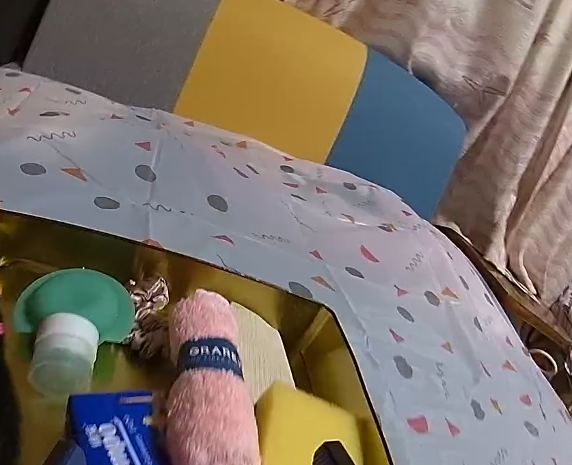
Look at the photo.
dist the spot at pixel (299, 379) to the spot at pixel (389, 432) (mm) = 99
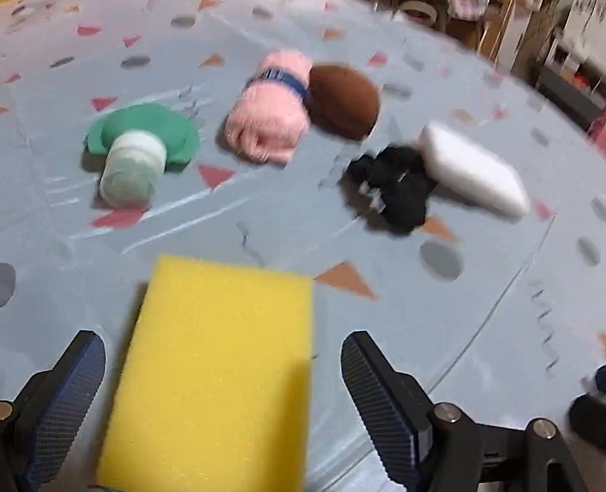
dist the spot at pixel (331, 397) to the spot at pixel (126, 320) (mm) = 102
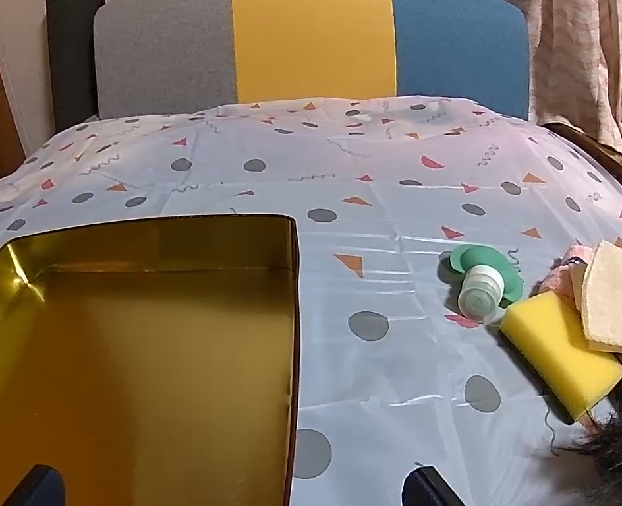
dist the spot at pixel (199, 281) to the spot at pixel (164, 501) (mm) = 191
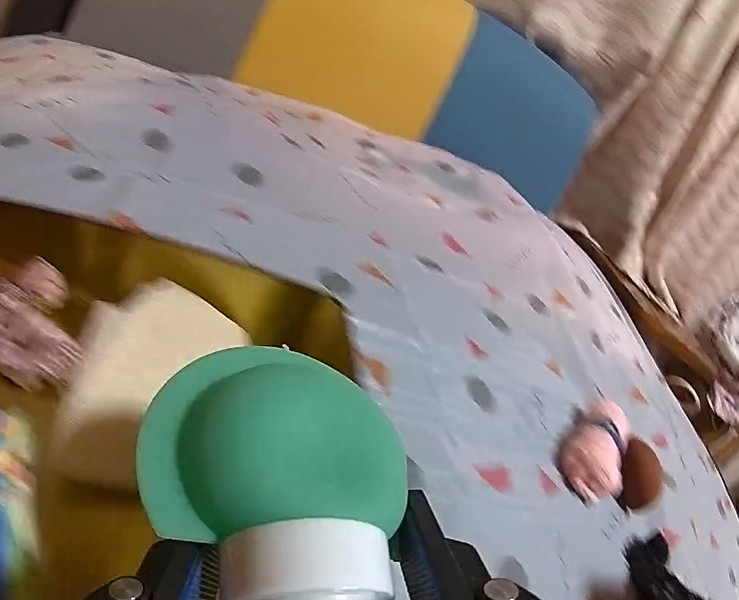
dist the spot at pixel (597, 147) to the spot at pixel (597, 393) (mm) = 937
